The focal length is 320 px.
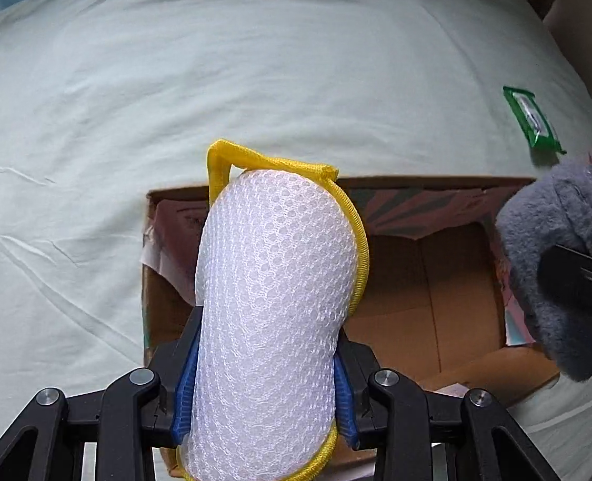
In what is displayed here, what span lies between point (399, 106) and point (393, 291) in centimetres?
21.0

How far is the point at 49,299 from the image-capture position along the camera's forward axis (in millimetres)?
234

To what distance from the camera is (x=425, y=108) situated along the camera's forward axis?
34.2cm

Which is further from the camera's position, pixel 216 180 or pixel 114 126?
pixel 114 126

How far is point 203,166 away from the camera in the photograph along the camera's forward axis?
0.950 ft

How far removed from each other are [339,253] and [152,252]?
117mm

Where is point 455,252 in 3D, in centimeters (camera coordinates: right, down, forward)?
(15.7, 1.2, 29.0)

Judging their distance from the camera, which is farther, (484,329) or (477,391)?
(484,329)

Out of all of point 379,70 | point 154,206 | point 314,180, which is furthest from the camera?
point 379,70

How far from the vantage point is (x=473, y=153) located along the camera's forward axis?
0.33 m

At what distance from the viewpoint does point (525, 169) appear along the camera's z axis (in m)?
0.34

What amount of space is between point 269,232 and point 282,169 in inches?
1.02

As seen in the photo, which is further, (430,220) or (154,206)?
(430,220)

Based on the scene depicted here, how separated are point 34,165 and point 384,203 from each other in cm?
36.1

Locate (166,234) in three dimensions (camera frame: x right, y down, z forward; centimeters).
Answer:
(-8.1, -0.3, 19.2)

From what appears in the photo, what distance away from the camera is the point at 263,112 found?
1.030ft

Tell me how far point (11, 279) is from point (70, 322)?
0.09 metres

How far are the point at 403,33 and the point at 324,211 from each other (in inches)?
16.77

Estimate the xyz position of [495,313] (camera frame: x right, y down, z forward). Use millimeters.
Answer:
(203, 74, 277)

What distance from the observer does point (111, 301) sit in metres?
0.24

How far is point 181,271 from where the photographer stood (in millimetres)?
211

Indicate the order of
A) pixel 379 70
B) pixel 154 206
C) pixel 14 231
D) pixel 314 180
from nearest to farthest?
pixel 314 180, pixel 154 206, pixel 14 231, pixel 379 70

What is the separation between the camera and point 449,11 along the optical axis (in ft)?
1.36
